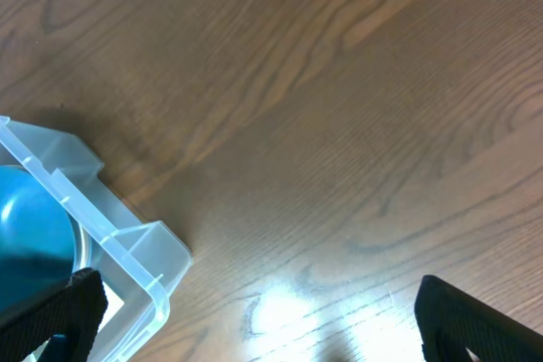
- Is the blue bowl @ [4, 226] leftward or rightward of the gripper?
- Left
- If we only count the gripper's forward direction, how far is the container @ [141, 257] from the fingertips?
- 18.5 centimeters
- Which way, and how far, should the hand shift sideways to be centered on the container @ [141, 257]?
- Left: 11.3 centimeters
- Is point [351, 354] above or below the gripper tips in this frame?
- Below
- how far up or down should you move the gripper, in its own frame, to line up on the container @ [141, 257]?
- Down: 13.1 centimeters
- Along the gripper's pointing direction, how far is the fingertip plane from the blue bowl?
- 27.0 centimeters
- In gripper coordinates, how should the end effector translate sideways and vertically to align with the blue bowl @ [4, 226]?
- Left: 31.7 centimeters, down: 15.1 centimeters
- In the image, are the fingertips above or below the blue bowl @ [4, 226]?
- Below
